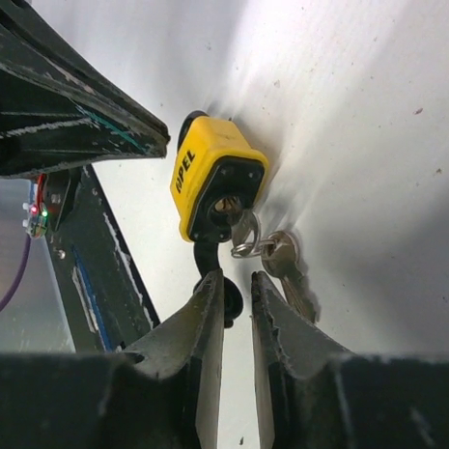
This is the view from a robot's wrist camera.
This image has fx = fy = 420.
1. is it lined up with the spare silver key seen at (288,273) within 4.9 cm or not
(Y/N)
Y
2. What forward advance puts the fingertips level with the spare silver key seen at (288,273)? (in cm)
1.0
